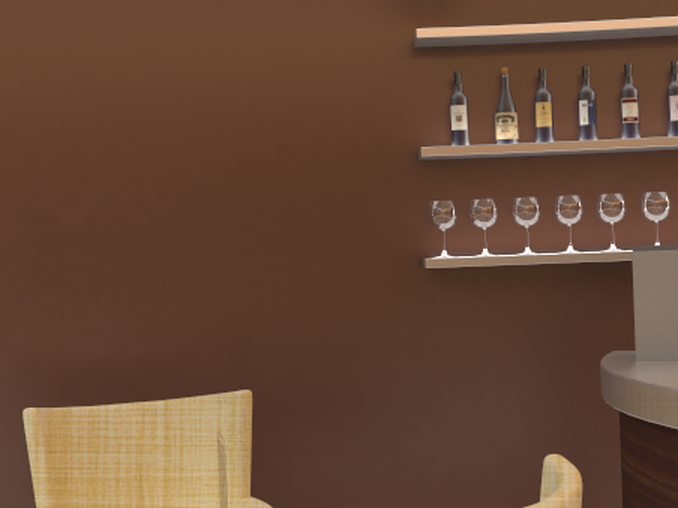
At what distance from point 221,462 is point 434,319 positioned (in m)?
1.99

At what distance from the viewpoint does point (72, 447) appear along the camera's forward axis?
4.28 meters

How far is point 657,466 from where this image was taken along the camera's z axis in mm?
3454

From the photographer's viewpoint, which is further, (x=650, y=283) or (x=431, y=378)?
(x=431, y=378)

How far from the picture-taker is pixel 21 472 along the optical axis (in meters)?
5.06

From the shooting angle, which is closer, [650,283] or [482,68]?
[650,283]

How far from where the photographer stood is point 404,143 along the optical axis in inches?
206

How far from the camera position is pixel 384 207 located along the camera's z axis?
17.2 ft

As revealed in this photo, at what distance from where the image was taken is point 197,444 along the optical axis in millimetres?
4415

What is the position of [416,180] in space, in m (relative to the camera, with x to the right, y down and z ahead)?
(0.31, -0.29, 5.25)

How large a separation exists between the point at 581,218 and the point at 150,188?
166 cm

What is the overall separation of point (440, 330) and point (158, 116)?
138 centimetres

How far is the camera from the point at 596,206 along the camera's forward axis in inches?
199

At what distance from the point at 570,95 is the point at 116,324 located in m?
1.98

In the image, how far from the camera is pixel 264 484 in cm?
522

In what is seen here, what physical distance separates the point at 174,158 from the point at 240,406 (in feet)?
4.04

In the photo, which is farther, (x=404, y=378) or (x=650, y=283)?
(x=404, y=378)

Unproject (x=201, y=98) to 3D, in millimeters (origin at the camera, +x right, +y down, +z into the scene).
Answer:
(-529, -604, 5180)

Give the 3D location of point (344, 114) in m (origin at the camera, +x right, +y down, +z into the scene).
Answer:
(0.02, -0.55, 5.23)

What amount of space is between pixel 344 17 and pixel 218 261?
1.08 metres

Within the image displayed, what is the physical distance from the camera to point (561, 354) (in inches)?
206
